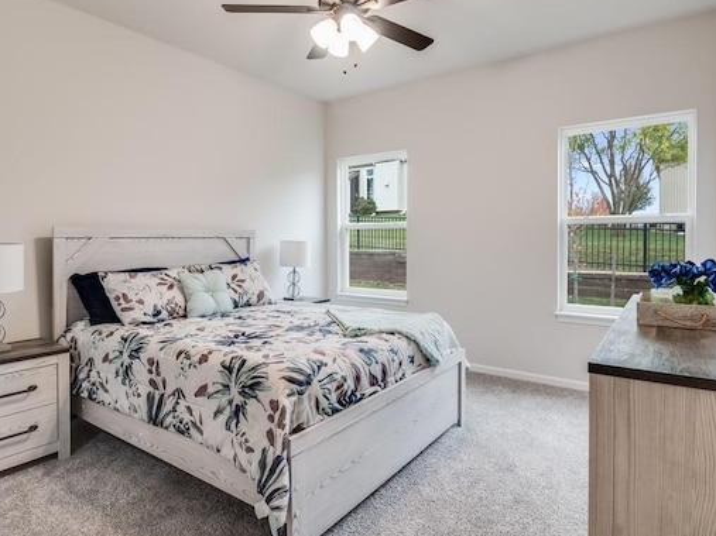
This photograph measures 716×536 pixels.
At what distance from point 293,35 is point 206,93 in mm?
949

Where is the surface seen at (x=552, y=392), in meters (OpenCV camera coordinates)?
(1.52, 0.97, 3.56)

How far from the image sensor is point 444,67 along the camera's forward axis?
394 centimetres

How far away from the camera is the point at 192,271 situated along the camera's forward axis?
336cm

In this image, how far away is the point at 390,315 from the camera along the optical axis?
9.84 ft

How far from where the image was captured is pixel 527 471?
2.40 m

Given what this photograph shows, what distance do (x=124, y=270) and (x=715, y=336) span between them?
3.34 meters

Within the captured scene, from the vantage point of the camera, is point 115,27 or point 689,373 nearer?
point 689,373

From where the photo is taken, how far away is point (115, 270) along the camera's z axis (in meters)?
3.21

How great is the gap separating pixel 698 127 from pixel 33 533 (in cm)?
438

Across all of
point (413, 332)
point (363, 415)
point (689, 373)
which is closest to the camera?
point (689, 373)

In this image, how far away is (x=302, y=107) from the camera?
4.73 metres

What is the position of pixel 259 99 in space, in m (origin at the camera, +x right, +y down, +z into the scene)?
(-0.93, -1.59, 4.25)

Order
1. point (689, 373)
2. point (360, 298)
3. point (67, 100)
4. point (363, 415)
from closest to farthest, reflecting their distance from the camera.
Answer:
point (689, 373) < point (363, 415) < point (67, 100) < point (360, 298)

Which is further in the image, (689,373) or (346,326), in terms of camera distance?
(346,326)

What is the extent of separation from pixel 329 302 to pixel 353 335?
2184 mm

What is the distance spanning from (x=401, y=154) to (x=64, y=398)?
3.44 metres

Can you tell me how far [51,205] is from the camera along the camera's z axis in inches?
116

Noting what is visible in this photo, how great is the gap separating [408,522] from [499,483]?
0.58 metres

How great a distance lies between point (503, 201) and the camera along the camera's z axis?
12.8 feet

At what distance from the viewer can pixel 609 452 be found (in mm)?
1118

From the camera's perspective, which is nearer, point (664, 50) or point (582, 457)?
point (582, 457)

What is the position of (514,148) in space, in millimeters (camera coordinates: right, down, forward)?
(1326, -1010, 3812)
